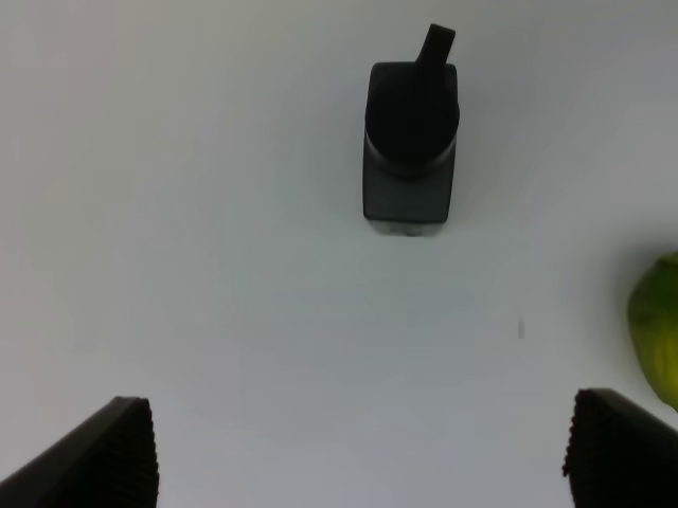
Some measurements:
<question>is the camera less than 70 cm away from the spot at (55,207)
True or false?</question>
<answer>true</answer>
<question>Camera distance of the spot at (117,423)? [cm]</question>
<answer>9.8 cm</answer>
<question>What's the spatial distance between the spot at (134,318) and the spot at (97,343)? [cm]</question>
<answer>2.6 cm</answer>
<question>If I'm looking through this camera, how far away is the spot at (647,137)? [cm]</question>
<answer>33.3 cm</answer>
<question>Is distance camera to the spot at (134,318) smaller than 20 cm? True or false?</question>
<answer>false</answer>
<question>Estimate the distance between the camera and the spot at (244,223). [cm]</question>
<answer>36.2 cm</answer>
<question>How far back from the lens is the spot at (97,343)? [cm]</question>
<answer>37.0 cm</answer>
